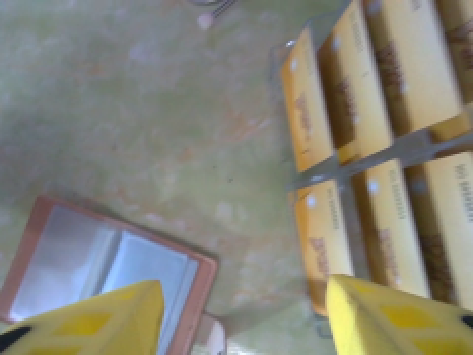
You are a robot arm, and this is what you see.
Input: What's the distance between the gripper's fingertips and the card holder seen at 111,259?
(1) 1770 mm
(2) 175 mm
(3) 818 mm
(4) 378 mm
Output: (2) 175 mm
